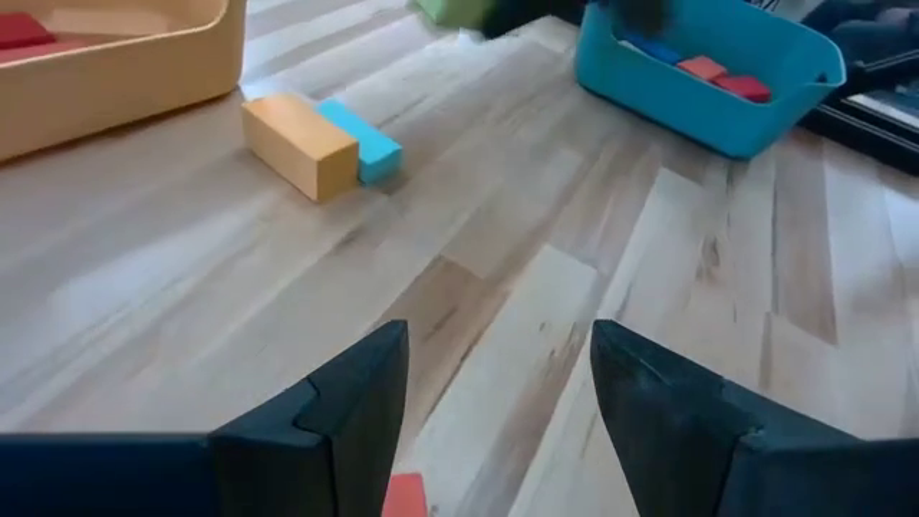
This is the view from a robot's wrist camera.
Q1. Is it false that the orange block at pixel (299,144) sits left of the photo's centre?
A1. No

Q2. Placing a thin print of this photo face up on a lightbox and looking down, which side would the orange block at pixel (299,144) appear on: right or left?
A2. Left

